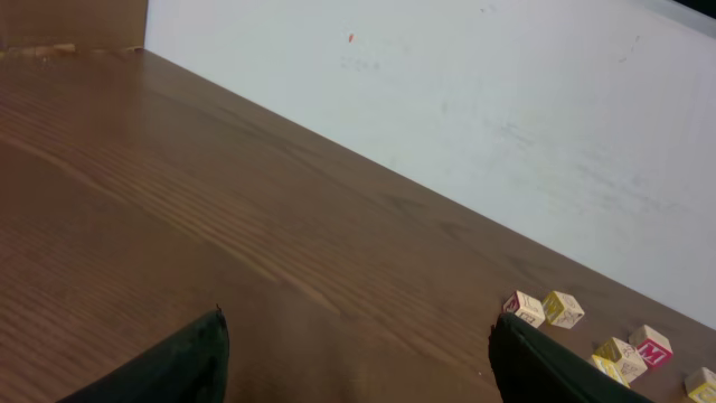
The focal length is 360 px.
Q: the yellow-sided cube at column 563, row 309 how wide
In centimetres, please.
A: About 4.1 cm.
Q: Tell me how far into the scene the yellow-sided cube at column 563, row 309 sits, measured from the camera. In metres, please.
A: About 0.416 m.
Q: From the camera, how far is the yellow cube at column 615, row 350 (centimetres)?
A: About 38.6 cm.
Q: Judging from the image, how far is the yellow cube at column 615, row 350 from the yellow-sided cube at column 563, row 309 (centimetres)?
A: About 6.2 cm.
